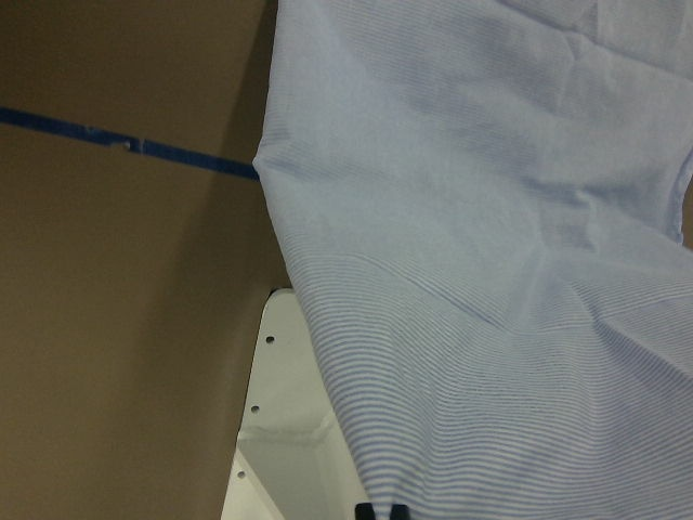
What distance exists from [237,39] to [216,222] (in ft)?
0.42

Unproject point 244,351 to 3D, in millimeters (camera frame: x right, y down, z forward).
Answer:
(-83, 72, 408)

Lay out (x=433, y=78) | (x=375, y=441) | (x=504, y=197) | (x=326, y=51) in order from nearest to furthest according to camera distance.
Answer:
(x=375, y=441)
(x=326, y=51)
(x=433, y=78)
(x=504, y=197)

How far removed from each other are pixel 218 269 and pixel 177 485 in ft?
0.64

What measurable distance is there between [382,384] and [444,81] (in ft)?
0.89

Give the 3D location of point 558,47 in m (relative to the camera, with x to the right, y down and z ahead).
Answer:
(0.159, -0.163, 0.379)

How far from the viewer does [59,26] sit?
12.83 inches

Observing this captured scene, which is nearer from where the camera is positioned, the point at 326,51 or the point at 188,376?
the point at 326,51

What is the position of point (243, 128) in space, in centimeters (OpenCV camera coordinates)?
(-7.5, -9.7, 36.2)

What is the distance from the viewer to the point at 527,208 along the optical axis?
40.0cm

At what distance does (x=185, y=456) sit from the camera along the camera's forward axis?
421mm

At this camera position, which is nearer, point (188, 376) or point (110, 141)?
point (110, 141)

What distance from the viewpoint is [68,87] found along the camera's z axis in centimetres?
33.6

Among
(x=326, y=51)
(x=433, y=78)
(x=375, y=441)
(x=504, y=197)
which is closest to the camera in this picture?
(x=375, y=441)

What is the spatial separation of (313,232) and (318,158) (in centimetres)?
10.0

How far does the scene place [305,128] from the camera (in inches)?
13.16

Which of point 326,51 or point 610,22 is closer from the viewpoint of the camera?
point 326,51

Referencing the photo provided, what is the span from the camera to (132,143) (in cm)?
35.3

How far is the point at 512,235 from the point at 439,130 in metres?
0.10

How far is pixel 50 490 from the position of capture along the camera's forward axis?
40.7 centimetres

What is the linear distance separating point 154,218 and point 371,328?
24.3cm

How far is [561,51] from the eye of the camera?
381 mm

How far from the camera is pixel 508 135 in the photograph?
0.39m
